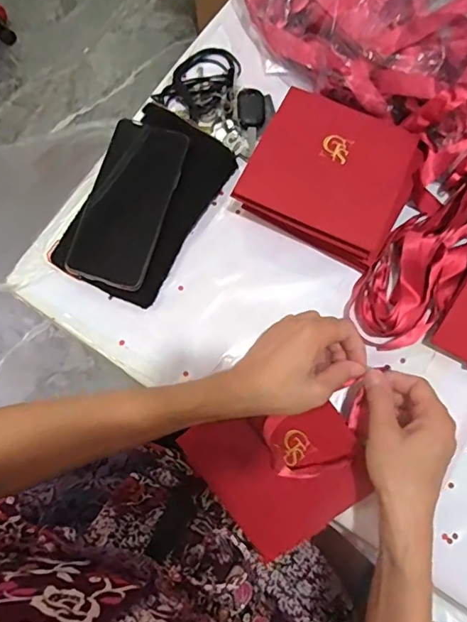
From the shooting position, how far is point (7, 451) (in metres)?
0.326

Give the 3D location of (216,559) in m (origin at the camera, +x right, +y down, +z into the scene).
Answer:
(-0.015, 0.225, 0.429)

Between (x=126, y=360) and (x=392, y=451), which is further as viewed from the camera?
(x=126, y=360)

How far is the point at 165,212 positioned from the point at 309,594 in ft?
1.390

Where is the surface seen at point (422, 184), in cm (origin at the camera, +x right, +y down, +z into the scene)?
(18.5, -12.4, 46.3)

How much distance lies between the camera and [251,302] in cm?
48.7

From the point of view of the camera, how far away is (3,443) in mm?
326

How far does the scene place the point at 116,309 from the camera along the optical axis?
479 mm

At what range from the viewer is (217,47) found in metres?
0.534

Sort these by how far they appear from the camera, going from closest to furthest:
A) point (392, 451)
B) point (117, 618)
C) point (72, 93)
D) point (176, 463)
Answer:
1. point (117, 618)
2. point (392, 451)
3. point (176, 463)
4. point (72, 93)

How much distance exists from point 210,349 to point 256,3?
379 mm

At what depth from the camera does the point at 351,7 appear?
45.7cm

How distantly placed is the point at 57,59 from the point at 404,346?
5.026 feet

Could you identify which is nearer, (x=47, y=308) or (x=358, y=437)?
(x=358, y=437)

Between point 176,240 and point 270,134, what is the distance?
0.454ft

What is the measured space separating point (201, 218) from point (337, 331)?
0.197 metres

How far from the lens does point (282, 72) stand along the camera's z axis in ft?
1.730

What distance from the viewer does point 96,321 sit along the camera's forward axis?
0.477 meters

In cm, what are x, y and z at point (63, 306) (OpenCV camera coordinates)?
(-17.2, -0.5, 48.4)

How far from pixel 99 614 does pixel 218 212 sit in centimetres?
36.2

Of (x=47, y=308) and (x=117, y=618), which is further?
(x=47, y=308)

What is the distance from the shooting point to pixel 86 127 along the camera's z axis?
1.751ft

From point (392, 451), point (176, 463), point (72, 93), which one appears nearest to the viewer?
point (392, 451)
